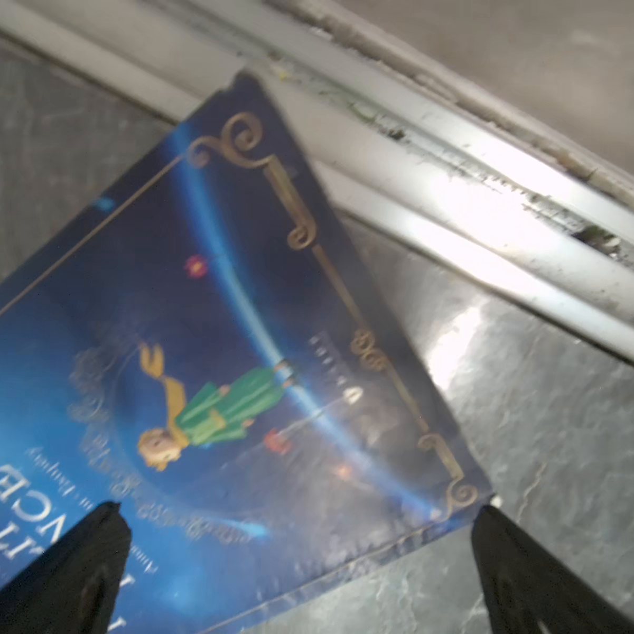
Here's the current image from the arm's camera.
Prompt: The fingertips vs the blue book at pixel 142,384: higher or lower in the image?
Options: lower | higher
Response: lower

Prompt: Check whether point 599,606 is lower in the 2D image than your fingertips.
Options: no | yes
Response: yes

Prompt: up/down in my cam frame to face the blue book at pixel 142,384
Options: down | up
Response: up

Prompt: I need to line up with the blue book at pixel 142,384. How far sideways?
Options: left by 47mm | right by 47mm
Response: left by 47mm

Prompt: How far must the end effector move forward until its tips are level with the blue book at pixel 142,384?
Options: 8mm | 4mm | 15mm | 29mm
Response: 29mm

